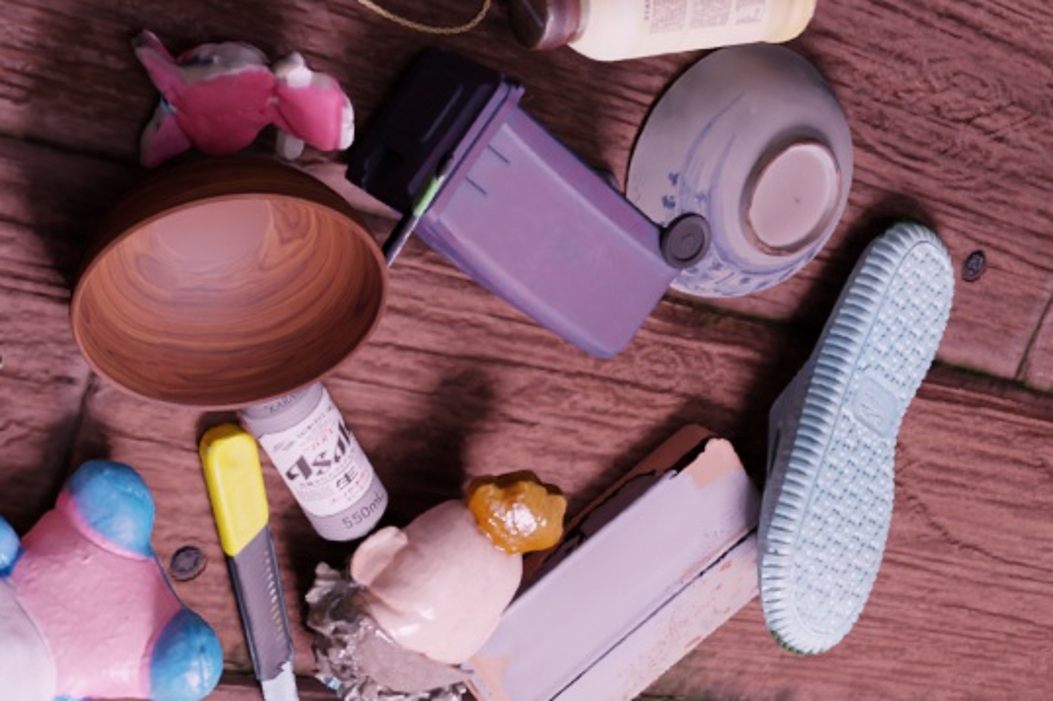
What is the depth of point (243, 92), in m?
0.806
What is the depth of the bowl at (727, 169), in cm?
100.1
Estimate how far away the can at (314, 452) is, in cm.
94.1
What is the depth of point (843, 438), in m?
1.075
